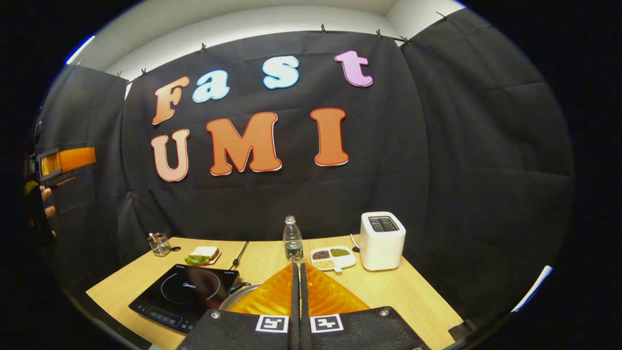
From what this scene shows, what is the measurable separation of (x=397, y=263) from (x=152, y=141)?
127.8cm

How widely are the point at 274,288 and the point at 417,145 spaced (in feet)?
3.160

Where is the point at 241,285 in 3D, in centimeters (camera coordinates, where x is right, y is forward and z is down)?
(-18.6, 40.4, 34.8)

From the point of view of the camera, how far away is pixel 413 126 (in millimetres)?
821

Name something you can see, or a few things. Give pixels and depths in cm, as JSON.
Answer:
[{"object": "wooden table", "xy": [406, 295], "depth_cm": 34.6}]

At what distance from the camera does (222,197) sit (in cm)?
81.6

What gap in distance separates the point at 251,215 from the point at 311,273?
78.4cm

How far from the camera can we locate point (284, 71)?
2.564 ft

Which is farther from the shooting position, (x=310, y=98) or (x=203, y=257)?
(x=310, y=98)

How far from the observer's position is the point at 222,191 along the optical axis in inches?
32.02

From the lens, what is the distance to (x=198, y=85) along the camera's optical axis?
2.450 feet

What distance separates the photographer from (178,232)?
0.798m

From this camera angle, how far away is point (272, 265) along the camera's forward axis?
585mm

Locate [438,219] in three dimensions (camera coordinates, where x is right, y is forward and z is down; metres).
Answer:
(0.655, 0.759, 0.242)

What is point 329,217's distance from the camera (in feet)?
2.809

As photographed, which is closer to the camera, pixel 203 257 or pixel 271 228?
pixel 203 257

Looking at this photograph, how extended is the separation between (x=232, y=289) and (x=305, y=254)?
0.341 m
